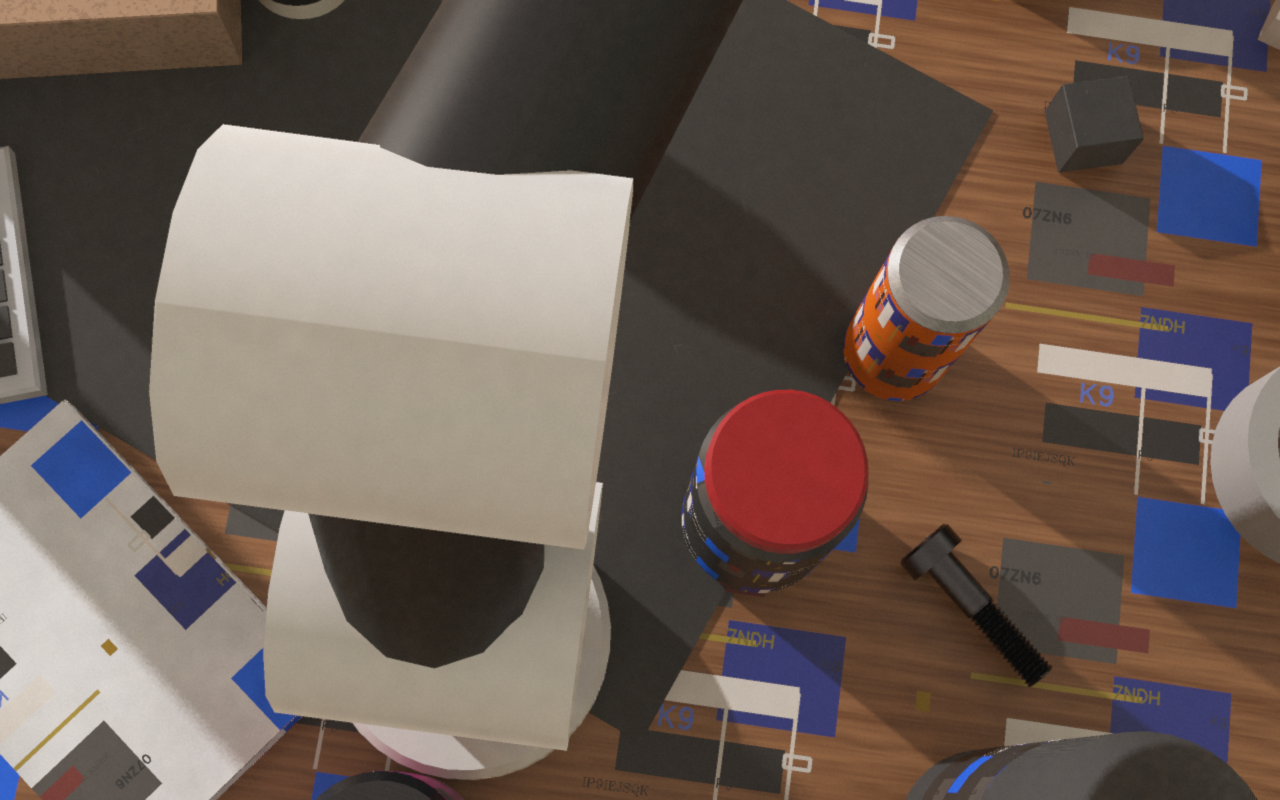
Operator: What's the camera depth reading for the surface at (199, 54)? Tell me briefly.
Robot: Approximately 84.9 centimetres.
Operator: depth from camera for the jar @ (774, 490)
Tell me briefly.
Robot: It's about 68.6 centimetres away.
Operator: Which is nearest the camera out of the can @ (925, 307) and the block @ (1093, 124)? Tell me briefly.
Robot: Should be the can.
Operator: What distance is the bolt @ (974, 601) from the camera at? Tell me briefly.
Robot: I'd estimate 79.1 centimetres.
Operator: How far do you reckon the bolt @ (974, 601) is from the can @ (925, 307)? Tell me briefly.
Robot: Straight line: 16.5 centimetres.
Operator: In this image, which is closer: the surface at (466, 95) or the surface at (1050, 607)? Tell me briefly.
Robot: The surface at (466, 95) is closer.
